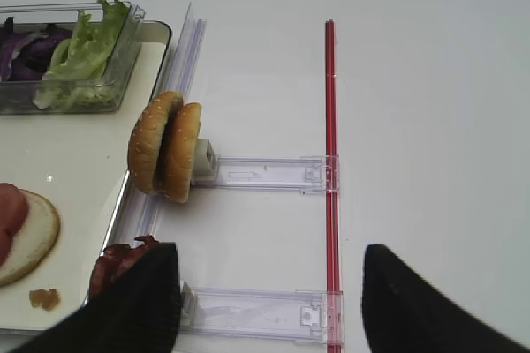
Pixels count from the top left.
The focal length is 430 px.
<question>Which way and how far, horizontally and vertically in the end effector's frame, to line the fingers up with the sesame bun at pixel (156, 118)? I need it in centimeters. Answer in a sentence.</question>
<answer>To center the sesame bun at pixel (156, 118) on the tool axis, the gripper moves 8.8 centimeters left and 2.1 centimeters down.</answer>
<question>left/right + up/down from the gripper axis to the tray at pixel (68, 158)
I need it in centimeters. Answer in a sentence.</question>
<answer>The sideways and vertical offset from the gripper's axis to the tray at pixel (68, 158) is 20.1 centimeters left and 8.6 centimeters down.</answer>
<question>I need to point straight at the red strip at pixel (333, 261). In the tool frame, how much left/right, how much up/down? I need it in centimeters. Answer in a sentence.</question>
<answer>The alignment correction needed for the red strip at pixel (333, 261) in the gripper's own frame is 5.2 centimeters right and 13.5 centimeters down.</answer>
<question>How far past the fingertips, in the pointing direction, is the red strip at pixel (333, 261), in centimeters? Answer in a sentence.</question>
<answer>In the pointing direction, the distance still to close between the jaws and the red strip at pixel (333, 261) is 19.7 centimeters.</answer>
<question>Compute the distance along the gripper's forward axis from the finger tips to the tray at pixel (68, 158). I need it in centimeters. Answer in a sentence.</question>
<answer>The approach-axis offset between the TCP and the tray at pixel (68, 158) is 30.5 centimeters.</answer>
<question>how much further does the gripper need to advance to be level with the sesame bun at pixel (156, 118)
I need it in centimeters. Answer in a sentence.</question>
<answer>Depth-wise, along the approach, the sesame bun at pixel (156, 118) lies in front of the fingers by 22.6 centimeters.</answer>
